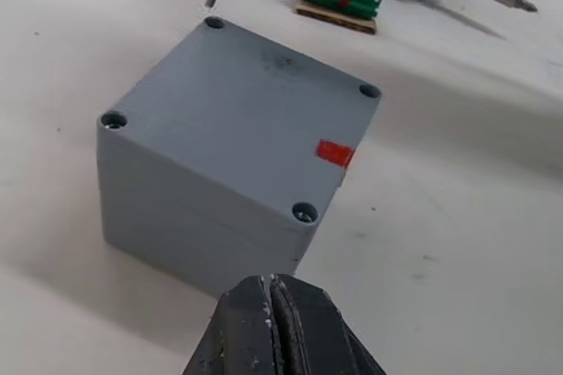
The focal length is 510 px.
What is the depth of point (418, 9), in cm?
33.1
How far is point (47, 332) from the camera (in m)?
0.165
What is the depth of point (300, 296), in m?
0.080
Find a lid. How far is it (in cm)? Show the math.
Position in the image: (245, 97)
Edges: (154, 69), (349, 159)
Apparent span = sqrt((349 - 154)^2 + (159 - 69)^2) = 215 px
True span: about 6.9 cm
Distance = focal length * true span / apparent span = 510 * 6.9 / 215 = 16.4 cm
